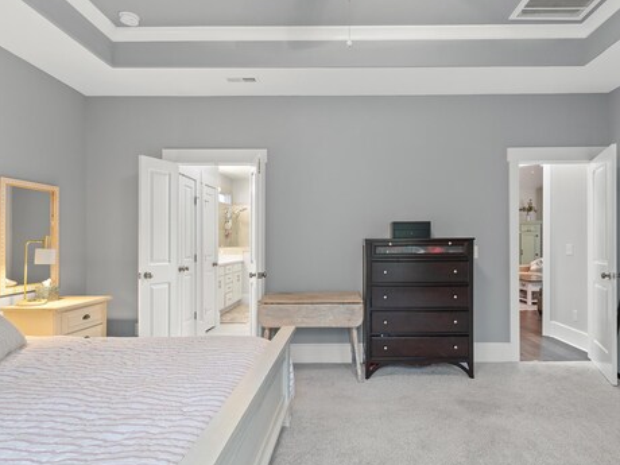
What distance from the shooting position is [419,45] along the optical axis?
3357 mm

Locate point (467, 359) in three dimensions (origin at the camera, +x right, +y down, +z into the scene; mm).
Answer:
(1345, 1080, 3519)

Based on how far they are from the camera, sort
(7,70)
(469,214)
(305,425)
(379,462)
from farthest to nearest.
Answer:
1. (469,214)
2. (7,70)
3. (305,425)
4. (379,462)

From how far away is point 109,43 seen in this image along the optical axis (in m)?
3.53

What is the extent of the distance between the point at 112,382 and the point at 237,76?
2.72 m

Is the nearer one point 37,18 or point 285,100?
point 37,18

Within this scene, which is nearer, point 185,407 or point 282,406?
point 185,407

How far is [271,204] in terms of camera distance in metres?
4.15

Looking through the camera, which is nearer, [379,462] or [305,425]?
[379,462]

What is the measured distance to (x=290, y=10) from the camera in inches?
123

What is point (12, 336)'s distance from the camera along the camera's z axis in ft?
7.44

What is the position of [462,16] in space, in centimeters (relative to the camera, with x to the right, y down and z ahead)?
(118, -165, 315)

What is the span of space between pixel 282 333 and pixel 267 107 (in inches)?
94.6

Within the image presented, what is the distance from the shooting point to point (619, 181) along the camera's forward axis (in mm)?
3715

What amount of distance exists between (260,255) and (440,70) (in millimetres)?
2255

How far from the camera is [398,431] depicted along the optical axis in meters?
2.62

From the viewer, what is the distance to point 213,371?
1850 mm

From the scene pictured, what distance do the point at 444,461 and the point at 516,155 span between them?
114 inches

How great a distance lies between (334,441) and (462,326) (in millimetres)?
1595

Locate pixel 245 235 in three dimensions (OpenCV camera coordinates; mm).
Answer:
(-1184, 48, 8064)

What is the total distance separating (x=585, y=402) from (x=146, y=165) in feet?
13.2

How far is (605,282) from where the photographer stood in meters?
3.44

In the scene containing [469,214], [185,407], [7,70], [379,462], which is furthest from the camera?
[469,214]
